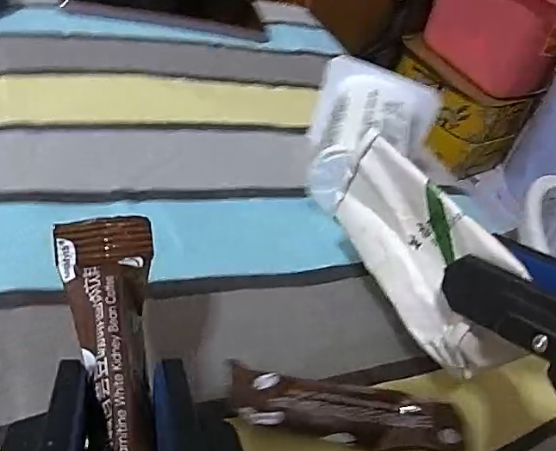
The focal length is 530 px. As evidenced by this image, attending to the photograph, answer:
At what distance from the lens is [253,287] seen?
0.210 meters

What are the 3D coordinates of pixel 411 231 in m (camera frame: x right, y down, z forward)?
(0.050, 0.002, 0.192)

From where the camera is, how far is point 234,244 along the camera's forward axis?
0.224 meters

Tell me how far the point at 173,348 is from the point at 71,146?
0.114 m

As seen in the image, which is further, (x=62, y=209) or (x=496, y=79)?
(x=496, y=79)

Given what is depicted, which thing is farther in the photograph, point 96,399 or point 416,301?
point 416,301

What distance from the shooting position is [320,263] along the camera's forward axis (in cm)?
23.4

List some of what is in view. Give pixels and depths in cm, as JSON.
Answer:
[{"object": "brown coffee sachet", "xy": [109, 301], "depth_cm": 11.9}, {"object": "phone", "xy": [165, 0], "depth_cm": 37.1}]

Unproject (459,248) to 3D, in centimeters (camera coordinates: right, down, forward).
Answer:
(6.2, 0.7, 17.2)

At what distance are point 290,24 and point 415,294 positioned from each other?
0.310 m

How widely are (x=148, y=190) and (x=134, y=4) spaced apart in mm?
194

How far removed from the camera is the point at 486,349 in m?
0.171

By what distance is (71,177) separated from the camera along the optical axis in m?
0.218

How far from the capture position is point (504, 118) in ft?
2.739

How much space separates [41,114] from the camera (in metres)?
0.241

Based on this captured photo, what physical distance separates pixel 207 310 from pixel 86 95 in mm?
145

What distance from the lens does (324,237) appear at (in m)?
0.247

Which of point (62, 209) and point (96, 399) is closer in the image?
point (96, 399)
